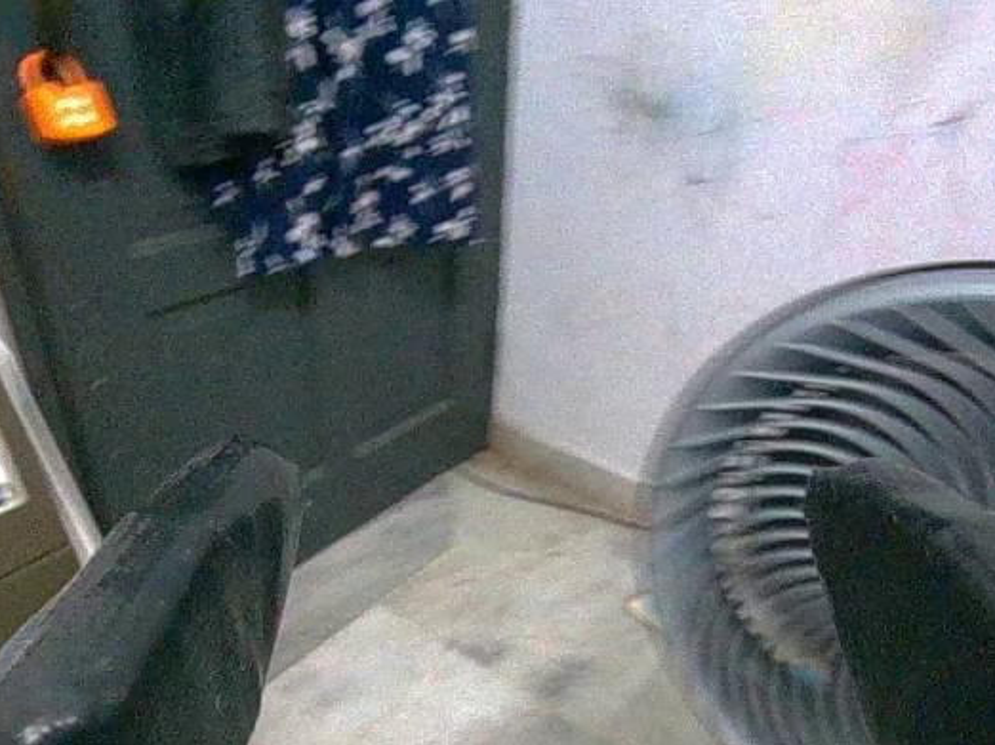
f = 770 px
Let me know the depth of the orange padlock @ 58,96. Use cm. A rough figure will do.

73 cm

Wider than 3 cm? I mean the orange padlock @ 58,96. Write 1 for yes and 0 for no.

1

